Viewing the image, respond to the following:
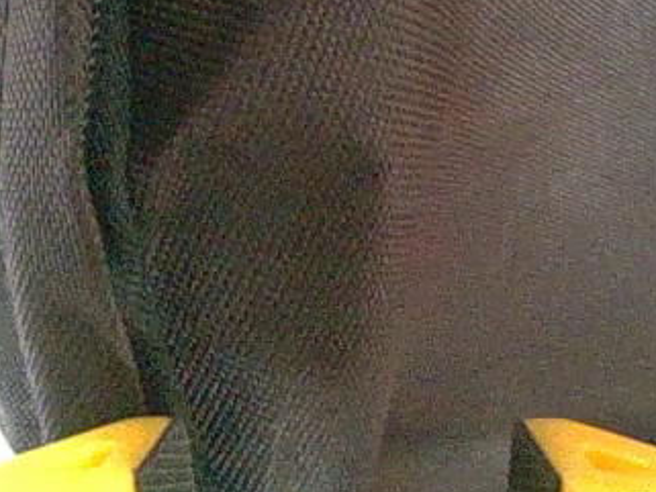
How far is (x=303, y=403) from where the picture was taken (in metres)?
0.12

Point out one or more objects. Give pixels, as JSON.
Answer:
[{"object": "zip", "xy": [119, 76]}]

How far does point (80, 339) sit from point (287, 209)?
32 mm

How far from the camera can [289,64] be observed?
0.11m

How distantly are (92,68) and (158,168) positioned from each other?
1.7cm

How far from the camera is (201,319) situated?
111 millimetres

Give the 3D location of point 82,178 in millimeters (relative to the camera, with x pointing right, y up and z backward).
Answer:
(-29, 8, -97)

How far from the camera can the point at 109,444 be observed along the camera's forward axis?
86 mm

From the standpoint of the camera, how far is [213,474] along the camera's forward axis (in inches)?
4.37

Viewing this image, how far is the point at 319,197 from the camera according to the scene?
113 millimetres

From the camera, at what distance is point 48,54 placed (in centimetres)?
9.3

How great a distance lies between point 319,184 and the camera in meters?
0.11

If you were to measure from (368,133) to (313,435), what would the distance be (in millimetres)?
43

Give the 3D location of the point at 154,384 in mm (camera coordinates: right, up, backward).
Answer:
(-23, -18, -108)
